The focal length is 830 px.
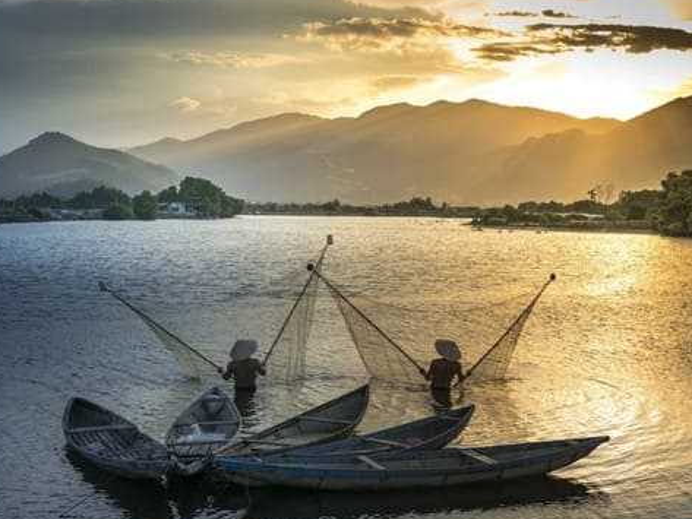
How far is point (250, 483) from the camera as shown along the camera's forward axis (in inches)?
718

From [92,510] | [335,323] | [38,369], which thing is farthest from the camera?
[335,323]

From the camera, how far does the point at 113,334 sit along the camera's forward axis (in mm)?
41885

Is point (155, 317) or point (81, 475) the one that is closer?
point (81, 475)

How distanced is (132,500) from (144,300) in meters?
42.1

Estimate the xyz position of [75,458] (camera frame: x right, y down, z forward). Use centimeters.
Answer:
(-687, 506, 2142)

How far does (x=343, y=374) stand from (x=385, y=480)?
12667 mm

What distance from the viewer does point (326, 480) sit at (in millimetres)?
18222

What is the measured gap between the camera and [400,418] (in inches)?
977

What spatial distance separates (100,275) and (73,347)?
143 ft

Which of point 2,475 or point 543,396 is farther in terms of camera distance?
point 543,396

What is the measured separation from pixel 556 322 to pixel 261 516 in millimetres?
32365

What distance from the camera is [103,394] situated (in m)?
28.7

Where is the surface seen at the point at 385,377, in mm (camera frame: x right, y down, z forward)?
(1411, 4220, 29407)

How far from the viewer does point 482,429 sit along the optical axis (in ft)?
78.1

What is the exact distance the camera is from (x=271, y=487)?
18.5 meters

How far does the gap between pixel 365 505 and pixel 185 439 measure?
467cm

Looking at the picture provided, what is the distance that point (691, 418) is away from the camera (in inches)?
983

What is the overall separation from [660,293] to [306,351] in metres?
39.5

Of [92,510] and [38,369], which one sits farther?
[38,369]

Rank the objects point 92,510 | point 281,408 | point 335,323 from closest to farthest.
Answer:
point 92,510 < point 281,408 < point 335,323

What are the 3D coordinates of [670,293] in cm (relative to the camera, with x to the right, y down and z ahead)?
(2585, 269, 6461)

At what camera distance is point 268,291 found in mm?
62548
